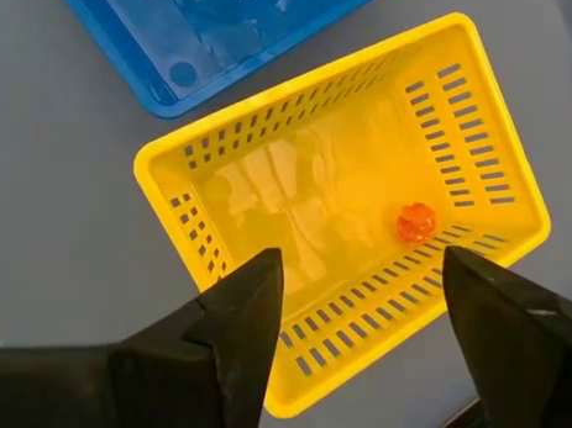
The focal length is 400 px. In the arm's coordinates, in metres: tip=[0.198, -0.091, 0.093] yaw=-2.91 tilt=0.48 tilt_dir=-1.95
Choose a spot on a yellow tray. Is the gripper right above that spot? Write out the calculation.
Yellow tray: pixel (292, 174)
Spot straight below the gripper: (286, 245)
Error right in the image: about 0.002 m
Error up in the image: about 0.036 m
Image right, in the arm's axes = (cos(yaw), sin(yaw)) = (cos(-2.91), sin(-2.91)) = (-0.973, -0.230)
Image up, in the arm's axes = (-sin(yaw), cos(yaw)) = (0.230, -0.973)
Move = error right * image right + error up * image up = 0.002 * (-0.973, -0.230) + 0.036 * (0.230, -0.973) = (0.006, -0.035) m
Goal = tip + move = (0.198, -0.091) + (0.006, -0.035) = (0.204, -0.126) m
Distance to move = sqrt(0.006^2 + (-0.035)^2) = 0.036 m
Lined up (within 0.02 m)? 0.036 >= 0.02, so no
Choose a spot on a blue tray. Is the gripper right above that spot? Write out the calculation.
Blue tray: pixel (187, 35)
Spot straight below the gripper: (286, 245)
Error right in the image: about -0.051 m
Error up in the image: about 0.101 m
Image right, in the arm's axes = (cos(yaw), sin(yaw)) = (cos(-2.91), sin(-2.91)) = (-0.973, -0.230)
Image up, in the arm's axes = (-sin(yaw), cos(yaw)) = (0.230, -0.973)
Move = error right * image right + error up * image up = -0.051 * (-0.973, -0.230) + 0.101 * (0.230, -0.973) = (0.073, -0.087) m
Goal = tip + move = (0.198, -0.091) + (0.073, -0.087) = (0.271, -0.178) m
Distance to move = sqrt(0.073^2 + (-0.087)^2) = 0.114 m
Lined up (within 0.02 m)? 0.114 >= 0.02, so no
